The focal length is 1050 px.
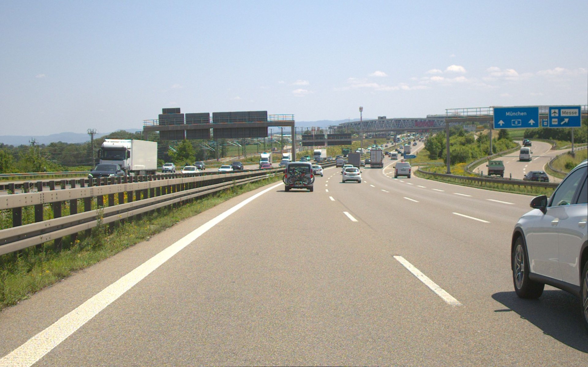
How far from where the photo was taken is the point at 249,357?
8.47 metres

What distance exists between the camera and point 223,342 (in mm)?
9119

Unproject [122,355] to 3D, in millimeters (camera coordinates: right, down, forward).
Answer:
(-1390, 1427, 8574)

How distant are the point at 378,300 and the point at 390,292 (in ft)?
2.27

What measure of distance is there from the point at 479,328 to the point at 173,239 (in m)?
12.4

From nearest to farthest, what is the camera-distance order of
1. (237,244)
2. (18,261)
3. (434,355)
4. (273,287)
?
(434,355), (273,287), (18,261), (237,244)

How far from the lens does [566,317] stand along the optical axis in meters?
10.6

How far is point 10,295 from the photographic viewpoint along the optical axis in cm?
1119

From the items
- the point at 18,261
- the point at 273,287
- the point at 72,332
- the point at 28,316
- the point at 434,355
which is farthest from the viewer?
the point at 18,261

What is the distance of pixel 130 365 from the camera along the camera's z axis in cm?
808

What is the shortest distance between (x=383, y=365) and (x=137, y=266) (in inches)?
328

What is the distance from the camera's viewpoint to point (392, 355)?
340 inches

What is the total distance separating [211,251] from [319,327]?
9196mm

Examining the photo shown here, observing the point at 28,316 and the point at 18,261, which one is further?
the point at 18,261

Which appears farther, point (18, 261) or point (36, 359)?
point (18, 261)

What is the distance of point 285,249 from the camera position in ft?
64.1

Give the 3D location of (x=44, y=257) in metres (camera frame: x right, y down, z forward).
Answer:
(-3.75, 1.16, 15.88)

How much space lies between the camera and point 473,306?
11741mm

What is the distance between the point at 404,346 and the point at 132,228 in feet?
48.2

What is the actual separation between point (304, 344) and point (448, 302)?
3.45m

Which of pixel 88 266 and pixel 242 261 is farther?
pixel 242 261

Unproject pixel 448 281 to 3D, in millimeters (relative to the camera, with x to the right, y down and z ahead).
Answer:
(2140, 1383, 14355)

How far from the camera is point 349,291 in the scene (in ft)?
42.9
